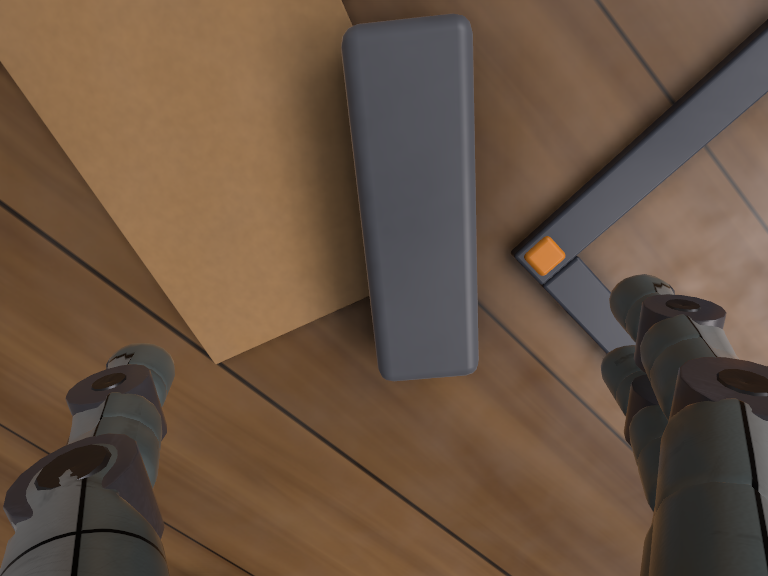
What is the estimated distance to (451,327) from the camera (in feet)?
0.68

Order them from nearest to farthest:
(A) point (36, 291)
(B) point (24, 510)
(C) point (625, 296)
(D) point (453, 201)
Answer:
(B) point (24, 510) < (C) point (625, 296) < (D) point (453, 201) < (A) point (36, 291)

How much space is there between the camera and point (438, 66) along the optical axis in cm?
16.7

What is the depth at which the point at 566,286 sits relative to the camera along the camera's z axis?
229mm

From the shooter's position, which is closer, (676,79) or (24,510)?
(24,510)

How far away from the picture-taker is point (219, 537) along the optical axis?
0.31 meters

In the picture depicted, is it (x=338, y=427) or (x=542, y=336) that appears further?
(x=338, y=427)

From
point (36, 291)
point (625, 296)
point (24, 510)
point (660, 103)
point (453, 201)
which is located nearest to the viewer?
point (24, 510)

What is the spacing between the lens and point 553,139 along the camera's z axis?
0.21 m

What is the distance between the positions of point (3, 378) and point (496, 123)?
0.34 m

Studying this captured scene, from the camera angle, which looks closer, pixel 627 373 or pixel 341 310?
pixel 627 373

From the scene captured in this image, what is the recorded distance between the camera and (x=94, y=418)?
3.63 inches

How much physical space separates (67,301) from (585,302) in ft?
0.99

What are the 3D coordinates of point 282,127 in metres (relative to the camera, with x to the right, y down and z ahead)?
(-0.051, -0.081, 0.207)

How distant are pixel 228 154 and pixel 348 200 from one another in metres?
0.07

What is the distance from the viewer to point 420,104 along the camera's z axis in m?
0.17

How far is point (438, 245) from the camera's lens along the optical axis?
0.19 metres

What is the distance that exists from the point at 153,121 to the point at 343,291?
5.12 inches

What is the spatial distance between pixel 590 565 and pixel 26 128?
0.47 meters

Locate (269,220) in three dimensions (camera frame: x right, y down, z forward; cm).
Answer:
(-6.2, -3.7, 22.4)

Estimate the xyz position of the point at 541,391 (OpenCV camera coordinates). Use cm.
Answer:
(10.2, 6.7, 26.5)

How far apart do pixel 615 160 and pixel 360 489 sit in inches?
10.35

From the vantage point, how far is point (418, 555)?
0.32 meters
